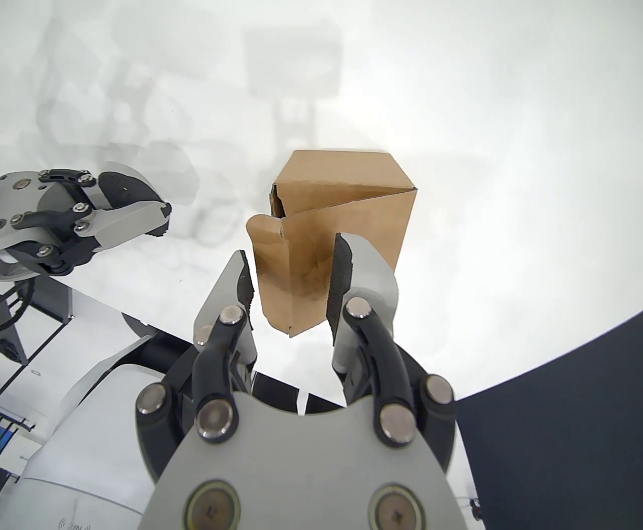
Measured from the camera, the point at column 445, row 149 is 7.5 in away.
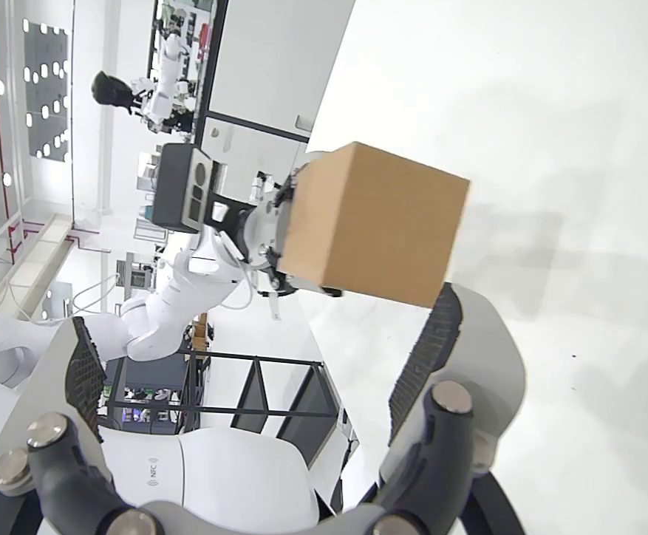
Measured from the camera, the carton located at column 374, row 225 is 8.5 in away.
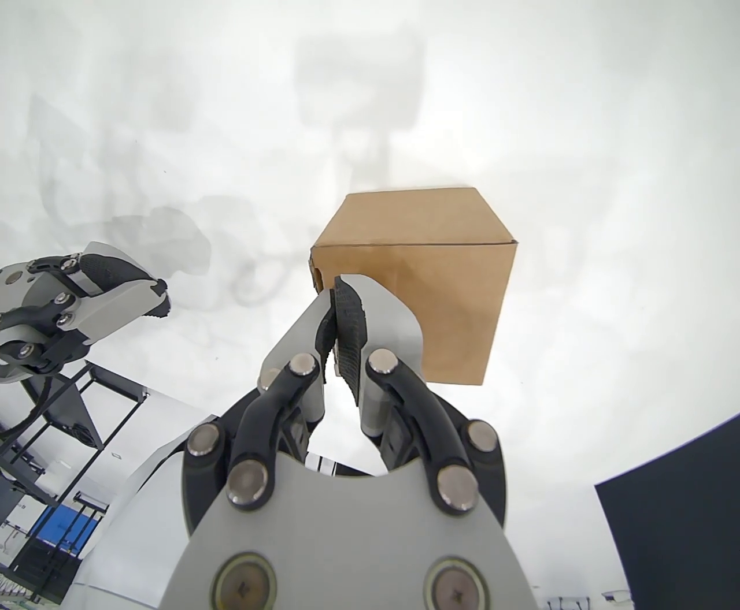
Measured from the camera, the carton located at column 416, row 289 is 4.6 in away.
